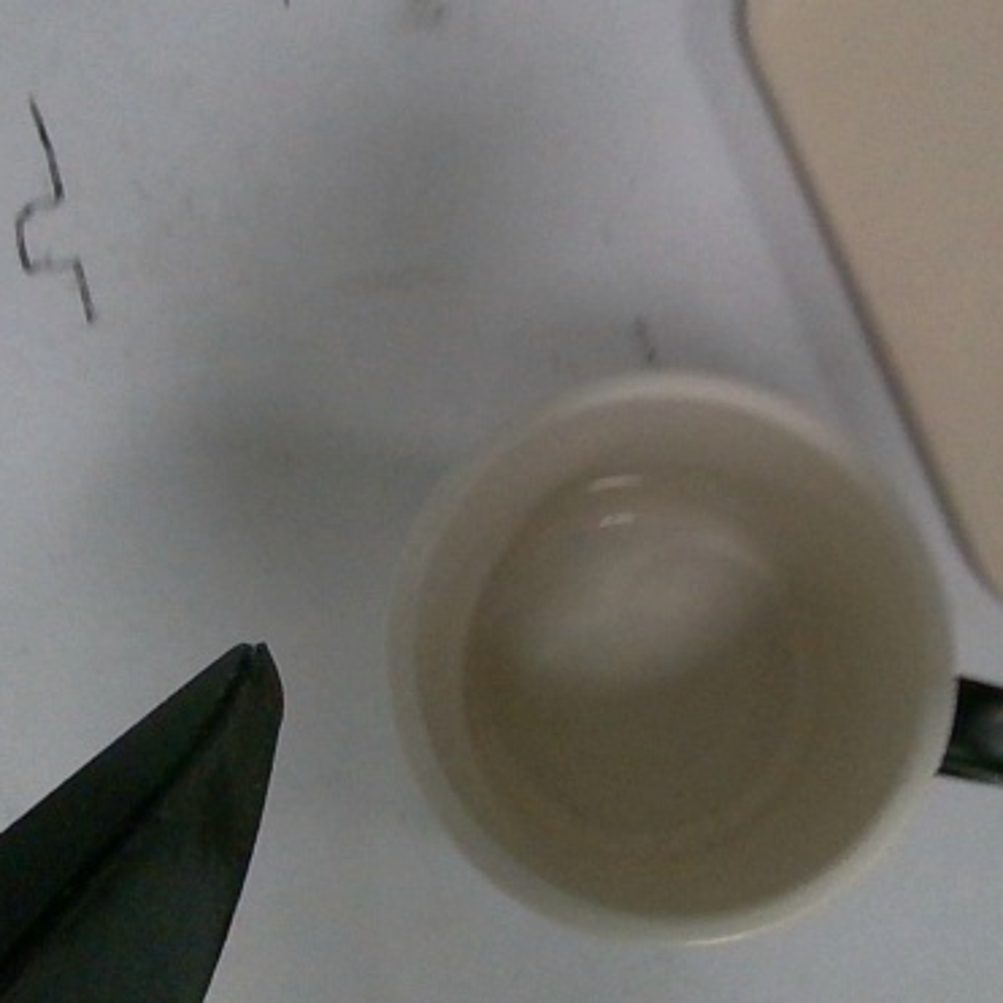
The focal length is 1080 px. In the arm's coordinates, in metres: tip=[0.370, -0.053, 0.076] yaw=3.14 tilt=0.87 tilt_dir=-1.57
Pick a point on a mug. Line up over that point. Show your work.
Mug: pixel (682, 696)
Spot straight below the gripper: (623, 748)
Error right in the picture ≈ 0.014 m
Error up in the picture ≈ 0.012 m
Picture right, in the arm's axes = (cos(yaw), sin(yaw)) = (cos(3.14), sin(3.14)) = (-1.000, 0.002)
Picture up, in the arm's axes = (-sin(yaw), cos(yaw)) = (-0.002, -1.000)
Move = error right × picture right + error up × picture up = 0.014 × (-1.000, 0.002) + 0.012 × (-0.002, -1.000) = (-0.014, -0.012) m
Goal = tip + move = (0.370, -0.053) + (-0.014, -0.012) = (0.356, -0.065) m
Distance to move = √((-0.014)² + (-0.012)²) = 0.018 m
Already lined up (within 0.02 m)? 0.018 < 0.02, so yes
